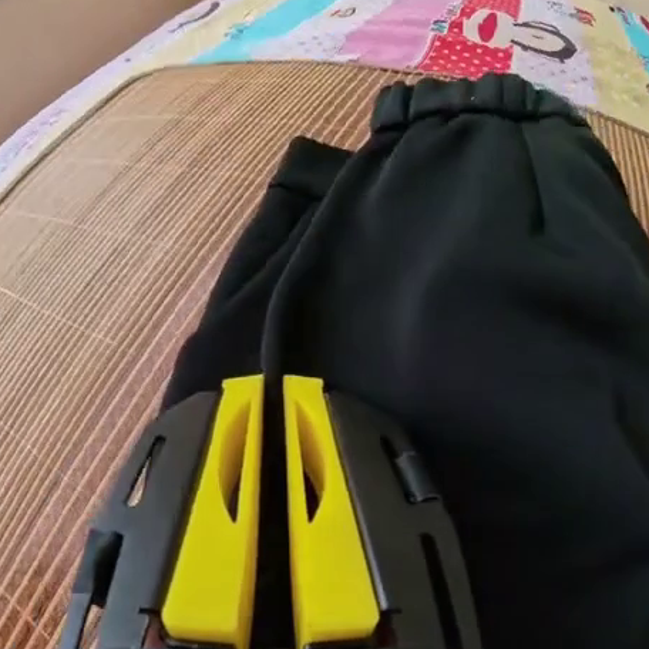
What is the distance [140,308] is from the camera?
0.263 metres

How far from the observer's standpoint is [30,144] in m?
0.458

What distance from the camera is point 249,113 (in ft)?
1.279

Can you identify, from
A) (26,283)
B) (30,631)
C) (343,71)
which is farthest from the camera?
(343,71)

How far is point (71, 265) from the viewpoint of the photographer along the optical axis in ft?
0.980

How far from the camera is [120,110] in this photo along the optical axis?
455 millimetres

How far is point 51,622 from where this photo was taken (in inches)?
5.74

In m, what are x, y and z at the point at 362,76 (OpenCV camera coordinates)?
(0.049, -0.280, 0.412)

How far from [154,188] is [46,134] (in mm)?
316

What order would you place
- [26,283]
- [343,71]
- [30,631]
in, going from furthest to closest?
[343,71] > [26,283] > [30,631]

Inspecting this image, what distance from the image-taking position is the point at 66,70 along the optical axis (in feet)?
2.671

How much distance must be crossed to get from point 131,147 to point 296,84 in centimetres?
19.5

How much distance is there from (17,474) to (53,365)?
83 millimetres

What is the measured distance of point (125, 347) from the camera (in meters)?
0.246

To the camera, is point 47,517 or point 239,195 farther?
point 239,195

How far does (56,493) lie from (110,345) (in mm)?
106

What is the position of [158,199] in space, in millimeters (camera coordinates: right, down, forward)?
(-142, -114, 328)

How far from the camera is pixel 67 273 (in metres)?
0.294

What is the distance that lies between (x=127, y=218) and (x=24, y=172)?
256 millimetres

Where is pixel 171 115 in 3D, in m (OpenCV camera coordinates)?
(-0.168, -0.249, 0.416)

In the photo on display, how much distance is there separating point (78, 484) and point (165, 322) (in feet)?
0.393

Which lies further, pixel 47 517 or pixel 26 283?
pixel 26 283

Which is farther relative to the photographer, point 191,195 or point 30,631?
point 191,195
